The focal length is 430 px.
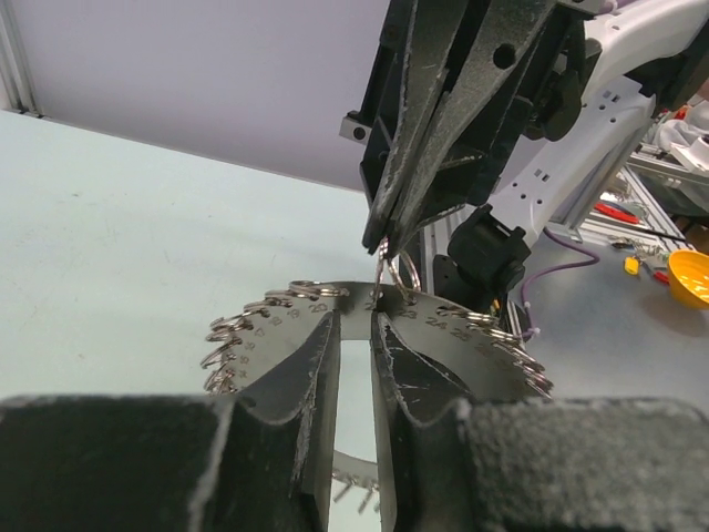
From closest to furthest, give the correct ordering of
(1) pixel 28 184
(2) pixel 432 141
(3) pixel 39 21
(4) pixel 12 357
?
(2) pixel 432 141, (4) pixel 12 357, (1) pixel 28 184, (3) pixel 39 21

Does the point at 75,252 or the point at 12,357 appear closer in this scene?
the point at 12,357

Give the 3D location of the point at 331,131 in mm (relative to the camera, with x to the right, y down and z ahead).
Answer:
(-47, -243, 760)

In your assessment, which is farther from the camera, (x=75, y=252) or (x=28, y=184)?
(x=28, y=184)

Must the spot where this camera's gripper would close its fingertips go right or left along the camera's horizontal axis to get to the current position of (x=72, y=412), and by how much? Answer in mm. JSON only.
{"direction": "left", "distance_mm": 21}

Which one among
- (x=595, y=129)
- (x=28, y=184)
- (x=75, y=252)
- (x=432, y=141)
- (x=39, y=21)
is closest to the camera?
(x=432, y=141)

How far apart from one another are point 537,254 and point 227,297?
20.45 inches

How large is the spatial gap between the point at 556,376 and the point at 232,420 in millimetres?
585

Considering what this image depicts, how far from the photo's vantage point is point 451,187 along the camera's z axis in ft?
0.635

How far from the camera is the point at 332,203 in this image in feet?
2.368

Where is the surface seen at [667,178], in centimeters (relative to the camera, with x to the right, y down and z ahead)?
(89.3, -26.1, 123.8)

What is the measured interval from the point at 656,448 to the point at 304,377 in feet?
0.217

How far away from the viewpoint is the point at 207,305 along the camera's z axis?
1.672 feet

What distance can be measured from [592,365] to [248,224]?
51.5 cm

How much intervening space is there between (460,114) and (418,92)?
1.7 cm

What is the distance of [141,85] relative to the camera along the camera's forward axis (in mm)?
732

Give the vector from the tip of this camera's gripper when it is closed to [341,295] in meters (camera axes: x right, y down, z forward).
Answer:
(-0.004, -0.008, 0.005)

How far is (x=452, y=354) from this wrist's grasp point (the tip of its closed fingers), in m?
0.043

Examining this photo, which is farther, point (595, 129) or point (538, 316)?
point (538, 316)

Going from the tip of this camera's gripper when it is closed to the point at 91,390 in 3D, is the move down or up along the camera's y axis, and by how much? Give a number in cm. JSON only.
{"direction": "down", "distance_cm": 9.7}

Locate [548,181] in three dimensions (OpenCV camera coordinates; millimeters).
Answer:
(208, -96, 470)

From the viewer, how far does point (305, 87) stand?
28.12 inches

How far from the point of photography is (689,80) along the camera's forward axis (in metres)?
0.418

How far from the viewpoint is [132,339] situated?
45.4 cm

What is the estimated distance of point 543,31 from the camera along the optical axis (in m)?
0.167

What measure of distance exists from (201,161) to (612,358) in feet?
2.302

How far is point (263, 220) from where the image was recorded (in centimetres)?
65.0
